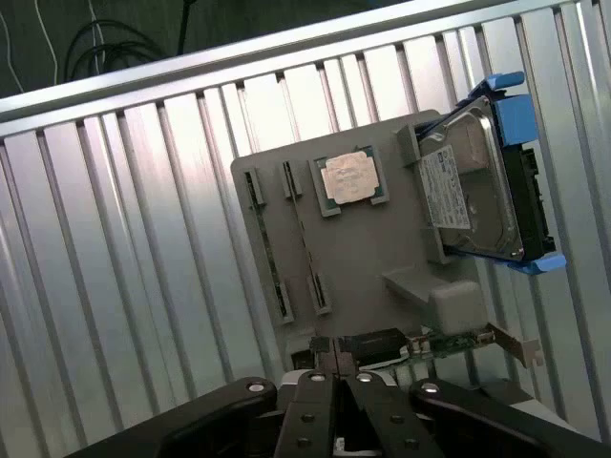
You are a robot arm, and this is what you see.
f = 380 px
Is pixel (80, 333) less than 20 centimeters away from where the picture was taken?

Nope

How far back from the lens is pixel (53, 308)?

Approximately 36.8 centimeters.

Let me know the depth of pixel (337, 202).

Approximately 35.1 centimeters.

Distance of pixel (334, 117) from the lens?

That's 36.5 centimeters.

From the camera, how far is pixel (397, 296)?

The camera is 36.4 centimeters from pixel (397, 296).

